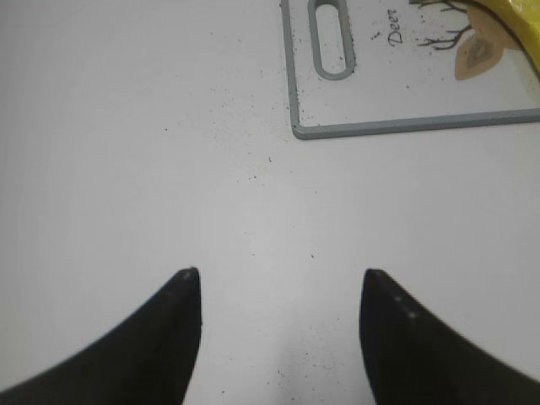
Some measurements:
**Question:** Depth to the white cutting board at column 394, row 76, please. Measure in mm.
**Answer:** 404

